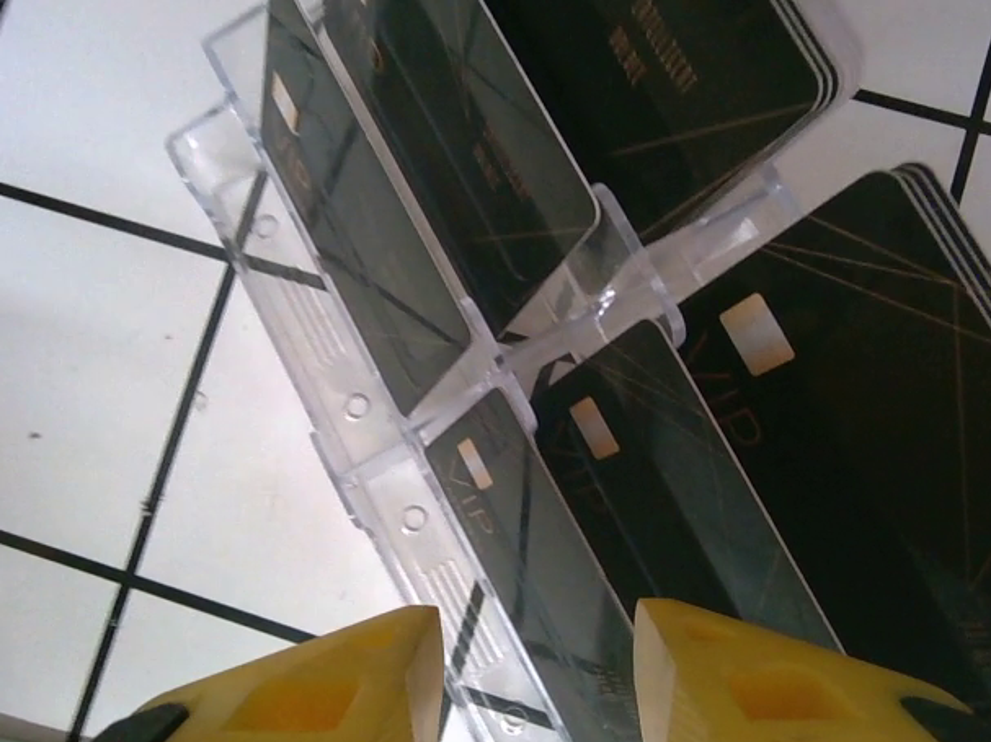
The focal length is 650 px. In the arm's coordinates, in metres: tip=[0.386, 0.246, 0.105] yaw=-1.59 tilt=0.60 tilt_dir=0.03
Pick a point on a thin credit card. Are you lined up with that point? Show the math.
Thin credit card: at (872, 351)
Spot straight below the gripper: (545, 562)
Error right in the picture ~ 0.044 m
Error up in the picture ~ 0.038 m
Picture right, in the arm's axes = (cos(yaw), sin(yaw)) = (cos(-1.59), sin(-1.59)) = (-0.019, -1.000)
Picture up, in the arm's axes = (-sin(yaw), cos(yaw)) = (1.000, -0.019)
Move = error right * picture right + error up * picture up = 0.044 * (-0.019, -1.000) + 0.038 * (1.000, -0.019) = (0.037, -0.045) m
Target = tip + move = (0.386, 0.246) + (0.037, -0.045) = (0.423, 0.201) m
Length of the move = sqrt(0.037**2 + (-0.045)**2) = 0.058 m
Lined up (within 0.02 m)? 0.058 >= 0.02, so no
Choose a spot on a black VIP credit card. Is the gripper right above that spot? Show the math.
Black VIP credit card: at (376, 256)
Spot straight below the gripper: (545, 562)
Error right in the picture ~ -0.034 m
Error up in the picture ~ 0.070 m
Picture right, in the arm's axes = (cos(yaw), sin(yaw)) = (cos(-1.59), sin(-1.59)) = (-0.019, -1.000)
Picture up, in the arm's axes = (-sin(yaw), cos(yaw)) = (1.000, -0.019)
Move = error right * picture right + error up * picture up = -0.034 * (-0.019, -1.000) + 0.070 * (1.000, -0.019) = (0.071, 0.033) m
Target = tip + move = (0.386, 0.246) + (0.071, 0.033) = (0.457, 0.279) m
Length of the move = sqrt(0.071**2 + 0.033**2) = 0.078 m
Lined up (within 0.02 m)? 0.078 >= 0.02, so no
